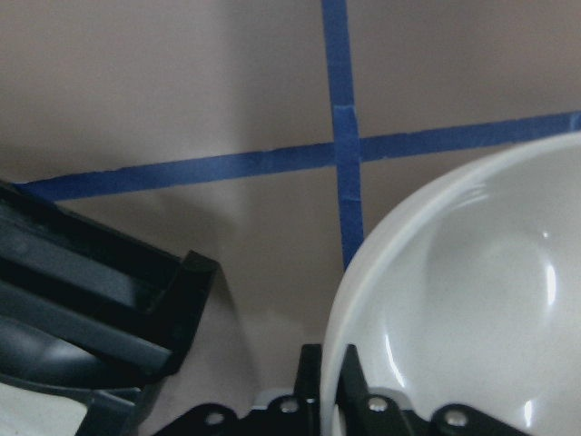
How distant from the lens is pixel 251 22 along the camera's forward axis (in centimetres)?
16.2

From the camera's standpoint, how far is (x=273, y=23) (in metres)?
0.163

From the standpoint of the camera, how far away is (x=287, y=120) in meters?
0.171

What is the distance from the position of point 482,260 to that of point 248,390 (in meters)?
0.118

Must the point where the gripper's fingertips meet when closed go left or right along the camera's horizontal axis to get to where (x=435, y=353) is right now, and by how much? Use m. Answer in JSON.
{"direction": "right", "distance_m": 0.050}

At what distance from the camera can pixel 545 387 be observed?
182mm

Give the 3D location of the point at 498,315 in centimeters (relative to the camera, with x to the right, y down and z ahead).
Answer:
(9.0, 4.2, 18.4)

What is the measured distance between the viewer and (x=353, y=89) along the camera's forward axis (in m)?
0.171

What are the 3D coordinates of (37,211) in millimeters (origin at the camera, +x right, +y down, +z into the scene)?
(-91, -3, 149)

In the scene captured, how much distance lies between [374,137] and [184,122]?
0.255 feet

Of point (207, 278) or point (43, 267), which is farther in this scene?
point (207, 278)

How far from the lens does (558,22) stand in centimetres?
17.2

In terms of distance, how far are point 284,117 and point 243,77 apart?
2.2 cm

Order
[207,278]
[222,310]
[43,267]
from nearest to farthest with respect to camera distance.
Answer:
1. [43,267]
2. [207,278]
3. [222,310]

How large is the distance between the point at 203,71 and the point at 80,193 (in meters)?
0.070

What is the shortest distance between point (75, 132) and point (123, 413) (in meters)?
0.109

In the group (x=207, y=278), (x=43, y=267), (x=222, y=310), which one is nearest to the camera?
(x=43, y=267)

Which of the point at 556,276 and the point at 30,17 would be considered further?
the point at 556,276

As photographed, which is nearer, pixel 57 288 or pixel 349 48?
pixel 57 288

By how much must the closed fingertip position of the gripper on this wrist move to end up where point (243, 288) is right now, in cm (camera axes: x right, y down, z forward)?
(-3.4, -2.8, 2.3)

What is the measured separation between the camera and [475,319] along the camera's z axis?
184mm

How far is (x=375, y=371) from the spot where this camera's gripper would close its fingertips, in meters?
0.029

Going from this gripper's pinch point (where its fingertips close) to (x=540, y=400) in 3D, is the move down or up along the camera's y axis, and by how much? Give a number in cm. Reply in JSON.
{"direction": "down", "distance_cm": 2.1}

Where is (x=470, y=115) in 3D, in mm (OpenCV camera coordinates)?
(75, -44, 178)

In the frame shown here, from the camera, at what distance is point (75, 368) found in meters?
0.151

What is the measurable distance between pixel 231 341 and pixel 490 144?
142 millimetres

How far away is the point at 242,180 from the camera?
0.175 m
